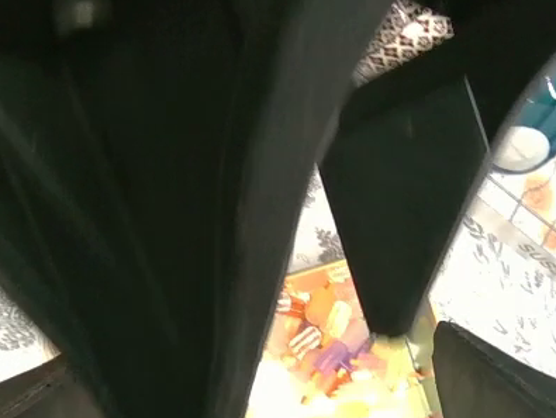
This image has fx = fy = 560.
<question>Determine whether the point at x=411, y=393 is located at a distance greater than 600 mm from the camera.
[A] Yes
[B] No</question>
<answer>[B]</answer>
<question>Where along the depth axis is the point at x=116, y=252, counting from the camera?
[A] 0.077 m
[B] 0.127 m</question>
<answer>[A]</answer>
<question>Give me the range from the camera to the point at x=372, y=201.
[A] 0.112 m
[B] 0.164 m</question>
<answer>[B]</answer>
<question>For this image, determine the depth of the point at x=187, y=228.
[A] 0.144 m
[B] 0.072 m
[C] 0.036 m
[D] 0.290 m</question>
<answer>[B]</answer>
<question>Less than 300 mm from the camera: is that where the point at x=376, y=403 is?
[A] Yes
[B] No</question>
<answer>[B]</answer>
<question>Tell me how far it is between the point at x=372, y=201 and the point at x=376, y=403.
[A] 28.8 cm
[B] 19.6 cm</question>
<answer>[A]</answer>
